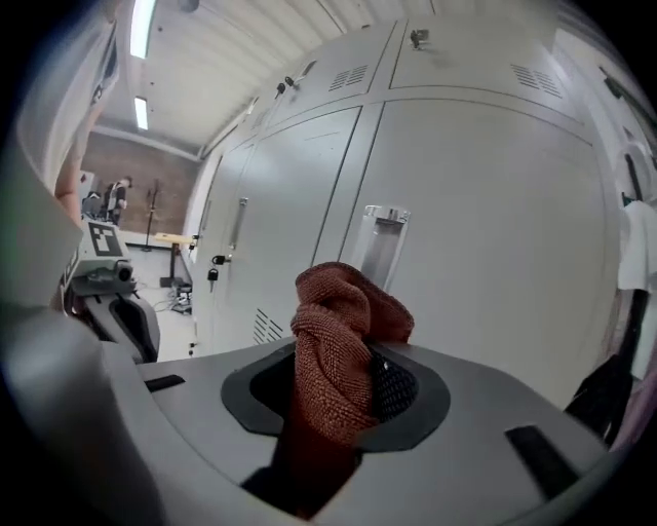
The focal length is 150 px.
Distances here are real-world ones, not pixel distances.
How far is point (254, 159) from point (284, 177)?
6.33 inches

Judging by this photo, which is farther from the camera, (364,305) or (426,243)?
(426,243)

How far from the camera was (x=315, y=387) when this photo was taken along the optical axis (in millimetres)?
61

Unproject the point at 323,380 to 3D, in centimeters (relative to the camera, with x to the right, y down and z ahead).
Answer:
(-0.3, 5.5, 6.2)

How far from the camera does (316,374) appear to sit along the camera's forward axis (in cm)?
6.4

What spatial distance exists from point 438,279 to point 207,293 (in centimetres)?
50.7

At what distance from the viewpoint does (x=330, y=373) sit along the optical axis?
64mm

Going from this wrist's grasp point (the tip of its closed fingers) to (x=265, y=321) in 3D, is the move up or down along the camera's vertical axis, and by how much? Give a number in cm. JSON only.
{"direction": "down", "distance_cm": 3.0}

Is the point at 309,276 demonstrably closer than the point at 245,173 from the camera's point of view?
Yes

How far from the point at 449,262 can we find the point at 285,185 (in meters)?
0.216

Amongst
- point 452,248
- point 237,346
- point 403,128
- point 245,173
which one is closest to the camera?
point 452,248

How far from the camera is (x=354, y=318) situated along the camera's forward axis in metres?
0.080

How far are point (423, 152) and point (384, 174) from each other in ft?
0.134

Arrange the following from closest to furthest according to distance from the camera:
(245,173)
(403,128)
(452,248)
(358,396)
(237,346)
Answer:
1. (358,396)
2. (452,248)
3. (403,128)
4. (237,346)
5. (245,173)

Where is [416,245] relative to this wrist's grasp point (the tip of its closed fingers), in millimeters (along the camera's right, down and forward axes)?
(72, -66, 2)

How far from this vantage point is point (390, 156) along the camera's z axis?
0.125m

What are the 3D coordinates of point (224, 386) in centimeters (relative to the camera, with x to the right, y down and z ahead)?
(-3.9, 4.5, 4.0)

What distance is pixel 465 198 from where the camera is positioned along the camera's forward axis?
89mm

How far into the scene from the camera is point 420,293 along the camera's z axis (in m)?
0.104

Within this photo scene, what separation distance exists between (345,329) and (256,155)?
15.03 inches

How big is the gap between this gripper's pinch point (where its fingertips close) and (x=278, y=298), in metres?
0.102

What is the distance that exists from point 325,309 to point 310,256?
0.095 metres

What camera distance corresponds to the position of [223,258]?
0.279 m

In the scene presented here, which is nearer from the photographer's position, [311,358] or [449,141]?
[311,358]

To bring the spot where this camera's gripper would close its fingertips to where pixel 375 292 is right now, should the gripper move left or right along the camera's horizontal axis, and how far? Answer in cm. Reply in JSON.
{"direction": "right", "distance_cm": 3.5}

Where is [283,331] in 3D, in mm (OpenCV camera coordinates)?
(-59, 85, 178)

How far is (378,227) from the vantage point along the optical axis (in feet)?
0.417
